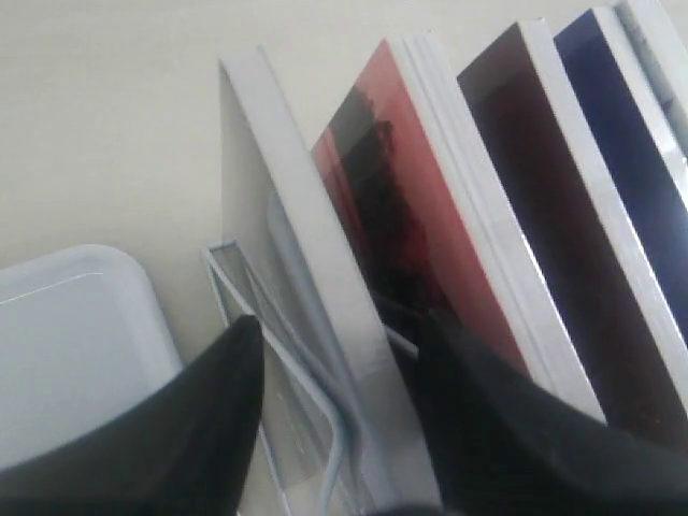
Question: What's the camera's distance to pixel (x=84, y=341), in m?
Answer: Its depth is about 0.29 meters.

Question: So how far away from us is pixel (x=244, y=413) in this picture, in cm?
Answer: The depth is 9 centimeters.

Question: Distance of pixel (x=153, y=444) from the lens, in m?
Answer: 0.06 meters or so.

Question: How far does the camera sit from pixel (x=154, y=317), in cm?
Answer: The depth is 30 centimeters.

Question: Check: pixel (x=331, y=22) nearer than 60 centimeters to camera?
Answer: yes

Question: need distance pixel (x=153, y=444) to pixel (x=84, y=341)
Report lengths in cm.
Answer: ~25 centimeters

